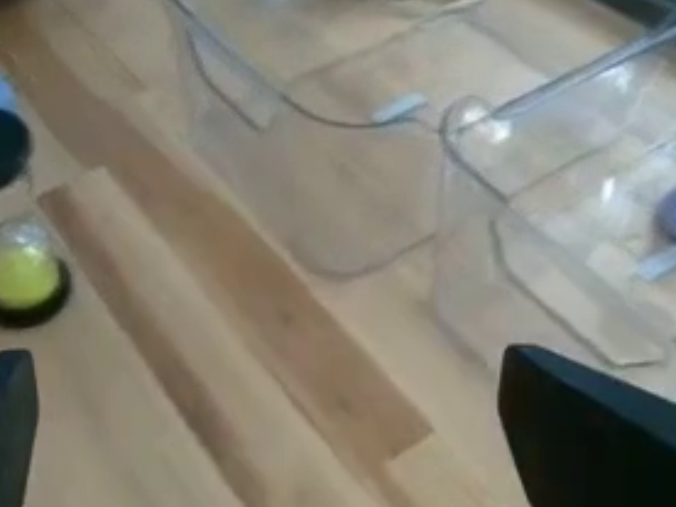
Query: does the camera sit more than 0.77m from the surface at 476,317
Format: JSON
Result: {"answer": false}
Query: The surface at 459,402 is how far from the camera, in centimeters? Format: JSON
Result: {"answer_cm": 36.1}
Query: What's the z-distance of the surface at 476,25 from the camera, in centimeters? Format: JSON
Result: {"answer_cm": 55.6}
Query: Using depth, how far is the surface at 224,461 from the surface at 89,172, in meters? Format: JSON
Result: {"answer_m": 0.195}
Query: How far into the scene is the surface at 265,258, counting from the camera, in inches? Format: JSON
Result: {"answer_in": 16.0}
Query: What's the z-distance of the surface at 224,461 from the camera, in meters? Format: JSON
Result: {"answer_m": 0.332}
